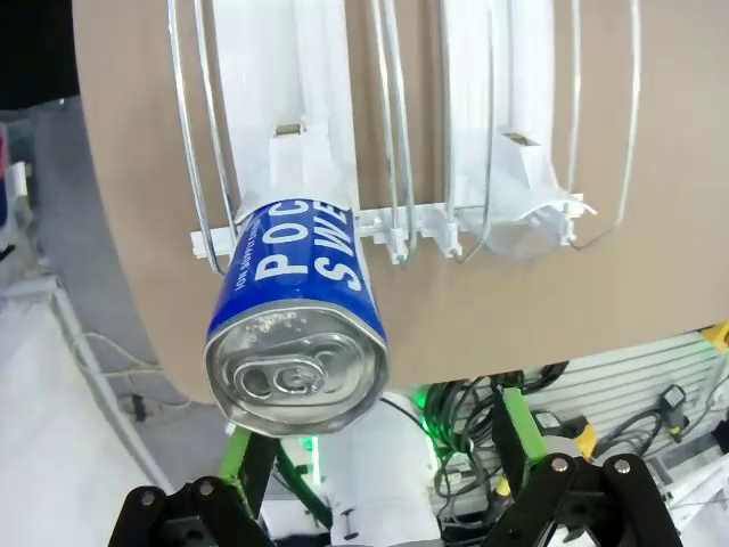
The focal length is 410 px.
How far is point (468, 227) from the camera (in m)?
0.234
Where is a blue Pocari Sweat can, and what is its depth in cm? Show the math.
Position in the image: (297, 350)
Edges: (211, 322), (377, 312)
Size in the image = sqrt((377 - 211)^2 + (322 - 312)^2) = 166 px
Physical size: about 4.6 cm
Depth = focal length * physical size / size in the image = 410 * 4.6 / 166 = 11.4 cm
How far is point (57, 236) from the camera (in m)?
1.119
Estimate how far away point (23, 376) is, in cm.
100.8
